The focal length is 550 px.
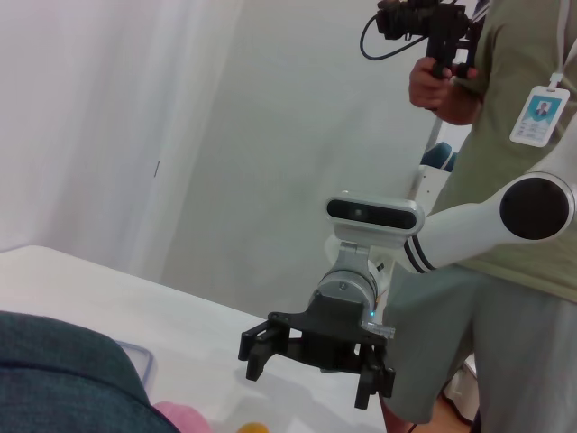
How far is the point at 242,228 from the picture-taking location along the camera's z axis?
1652mm

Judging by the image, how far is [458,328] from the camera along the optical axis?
2.975 ft

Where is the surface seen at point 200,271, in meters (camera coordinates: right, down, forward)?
(-0.248, 0.159, 1.659)

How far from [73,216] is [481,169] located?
698 mm

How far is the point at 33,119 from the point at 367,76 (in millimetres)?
1090

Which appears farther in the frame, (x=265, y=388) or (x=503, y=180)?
(x=503, y=180)

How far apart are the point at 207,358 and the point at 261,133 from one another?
1.014 meters

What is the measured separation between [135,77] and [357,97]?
798 mm

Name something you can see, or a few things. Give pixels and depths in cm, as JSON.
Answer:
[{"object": "person", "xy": [487, 153], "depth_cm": 90.3}]

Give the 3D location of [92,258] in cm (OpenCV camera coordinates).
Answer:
(-38.1, 8.0, 110.8)

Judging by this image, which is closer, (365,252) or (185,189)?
(365,252)

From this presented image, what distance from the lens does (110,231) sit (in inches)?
45.27

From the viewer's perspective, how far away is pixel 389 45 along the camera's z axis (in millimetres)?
1599

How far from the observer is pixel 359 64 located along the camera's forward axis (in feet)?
5.288

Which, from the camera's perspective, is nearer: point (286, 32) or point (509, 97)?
point (509, 97)

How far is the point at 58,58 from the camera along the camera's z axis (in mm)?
749

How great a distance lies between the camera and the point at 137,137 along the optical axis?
1.113 metres

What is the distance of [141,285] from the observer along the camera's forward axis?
893 millimetres
